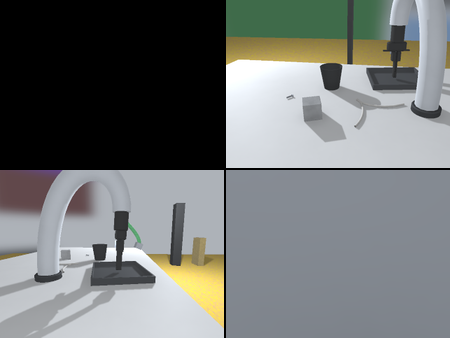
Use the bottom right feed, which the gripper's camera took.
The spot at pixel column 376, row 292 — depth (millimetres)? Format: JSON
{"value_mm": 101}

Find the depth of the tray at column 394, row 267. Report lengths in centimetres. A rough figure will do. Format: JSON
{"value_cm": 10}

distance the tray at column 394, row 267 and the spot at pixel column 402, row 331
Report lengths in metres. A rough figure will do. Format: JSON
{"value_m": 0.02}

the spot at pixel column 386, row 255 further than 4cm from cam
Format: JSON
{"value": true}

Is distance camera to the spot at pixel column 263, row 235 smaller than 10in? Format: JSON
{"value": true}

